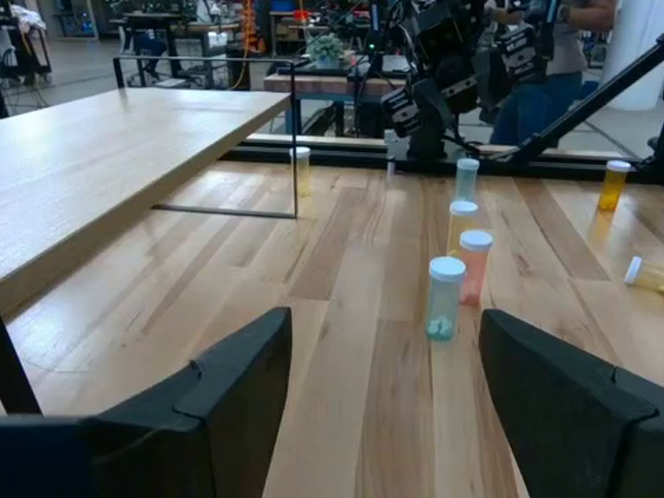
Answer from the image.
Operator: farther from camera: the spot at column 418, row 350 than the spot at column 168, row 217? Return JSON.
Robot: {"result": false}
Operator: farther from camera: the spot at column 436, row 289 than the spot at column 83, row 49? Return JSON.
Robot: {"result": false}
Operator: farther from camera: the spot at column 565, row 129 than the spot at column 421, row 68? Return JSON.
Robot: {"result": true}
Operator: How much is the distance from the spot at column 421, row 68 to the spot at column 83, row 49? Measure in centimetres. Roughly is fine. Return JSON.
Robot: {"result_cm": 579}
